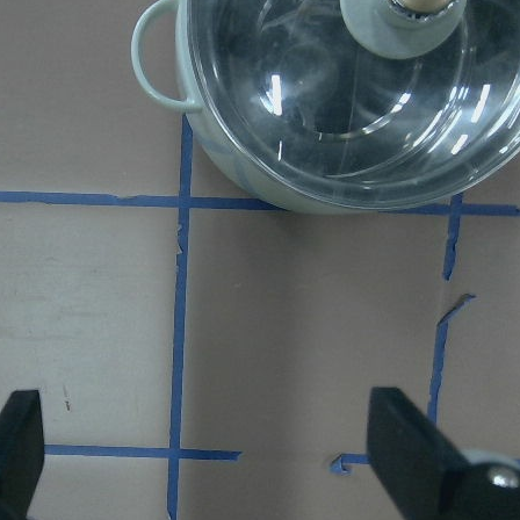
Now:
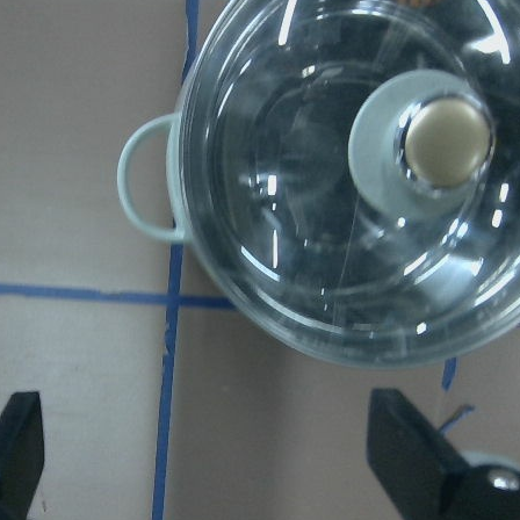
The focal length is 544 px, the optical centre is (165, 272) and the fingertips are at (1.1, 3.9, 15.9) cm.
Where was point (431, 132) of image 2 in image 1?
out of view
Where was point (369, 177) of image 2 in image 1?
[360, 20]
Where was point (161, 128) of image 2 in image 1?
[172, 3]
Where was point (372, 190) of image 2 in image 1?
[362, 32]
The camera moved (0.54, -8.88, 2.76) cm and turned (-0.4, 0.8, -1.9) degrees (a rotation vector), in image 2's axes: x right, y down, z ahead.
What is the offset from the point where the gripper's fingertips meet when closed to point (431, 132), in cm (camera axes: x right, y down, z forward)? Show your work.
Match in image 1: out of view, so can't triangulate
Depth ≈ 24.1 cm
Right of the camera = (x − centre x) × depth ÷ focal length = (431 − 165) × 24.1 ÷ 544 = 11.8 cm
Down from the camera = (y − centre y) × depth ÷ focal length = (132 − 272) × 24.1 ÷ 544 = -6.2 cm
From the fingertips = (right, down, depth) − fingertips = (11.8, -6.2, 24.1) − (1.1, 3.9, 15.9) = (10.7, -10.1, 8.2) cm
Would closing now pinch that exact spot? no
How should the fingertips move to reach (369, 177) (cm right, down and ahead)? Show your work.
Match in image 1: (360, 20)
Lens distortion: small
Without the rotation = (360, 20) rotated by (0.4, -0.8, 1.9) degrees = (360, 23)
Parallax in y = 23 − 177 = -154 px
Pixels from centre = 23 − 272 = -249 px
Depth = (focal length × move down − pixels from centre × move ahead) ÷ parallax = (544 × (-8.88) − (-249) × 2.76) ÷ (-154) = (-4830.72 − (-687.24)) ÷ (-154) = -4143.48 ÷ (-154) = 26.9 cm
Right of the camera = (x − centre x) × depth ÷ focal length = (369 − 165) × 26.9 ÷ 544 = 10.1 cm
Down from the camera = (y − centre y) × depth ÷ focal length = (177 − 272) × 26.9 ÷ 544 = -4.7 cm
From the fingertips = (right, down, depth) − fingertips = (10.1, -4.7, 26.9) − (1.1, 3.9, 15.9) = (9.0, -8.6, 11.0) cm
Would closing now pinch that exact spot? no
